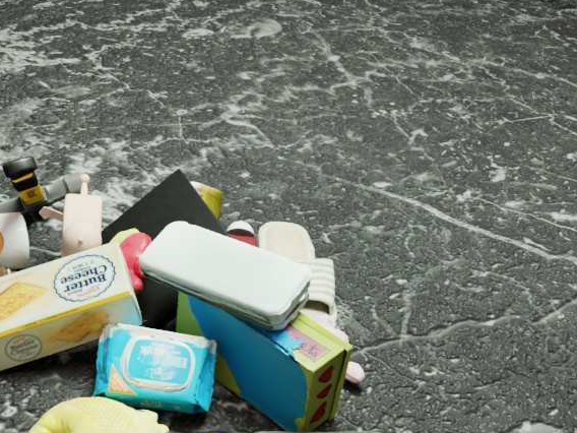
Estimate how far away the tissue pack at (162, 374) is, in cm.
110.9
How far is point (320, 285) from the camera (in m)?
1.323
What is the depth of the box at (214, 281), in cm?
112.1
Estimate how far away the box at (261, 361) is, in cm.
114.2
